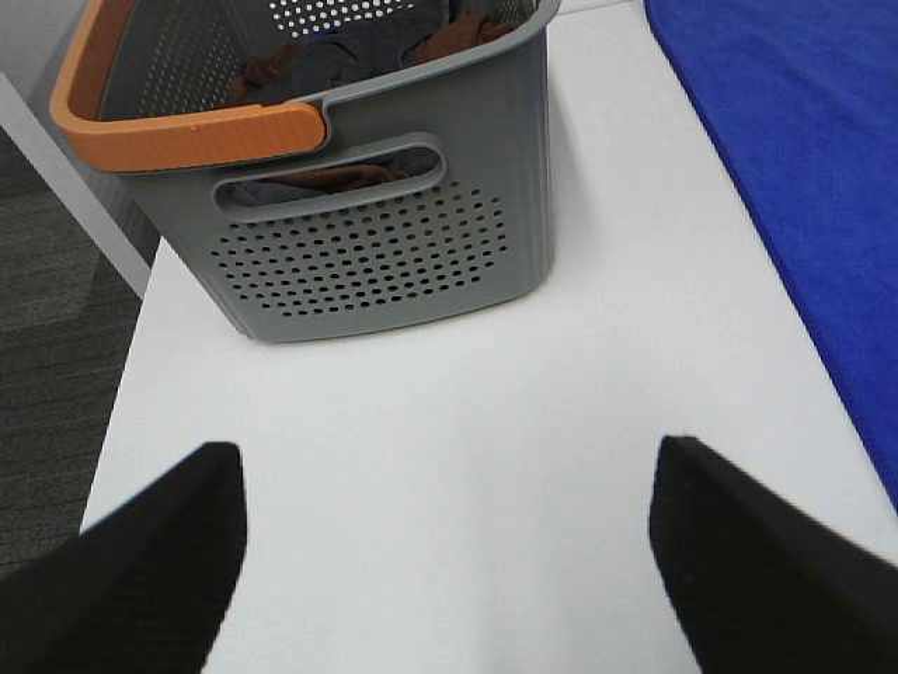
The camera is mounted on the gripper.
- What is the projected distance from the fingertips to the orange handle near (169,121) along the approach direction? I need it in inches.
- Looks like 9.1 in.
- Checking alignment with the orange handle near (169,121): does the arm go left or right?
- For the orange handle near (169,121), it's left.
